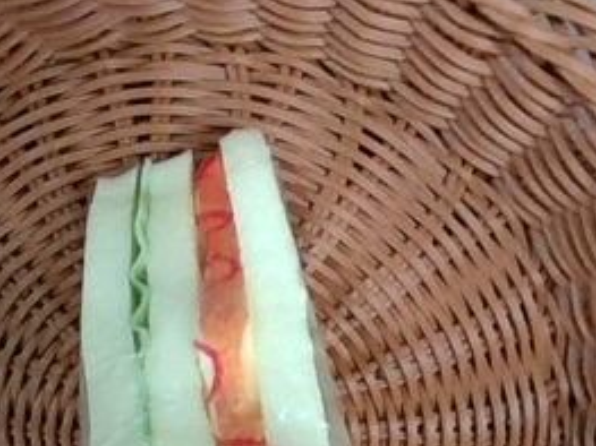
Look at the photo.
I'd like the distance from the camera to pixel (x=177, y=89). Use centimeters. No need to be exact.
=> 23 cm
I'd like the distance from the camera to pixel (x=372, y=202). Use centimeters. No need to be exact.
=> 24 cm
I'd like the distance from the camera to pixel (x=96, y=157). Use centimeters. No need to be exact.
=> 23 cm
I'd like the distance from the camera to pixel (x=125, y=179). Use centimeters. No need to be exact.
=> 22 cm
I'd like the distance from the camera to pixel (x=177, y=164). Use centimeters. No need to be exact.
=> 22 cm
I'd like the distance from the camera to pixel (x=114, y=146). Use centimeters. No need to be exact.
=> 23 cm
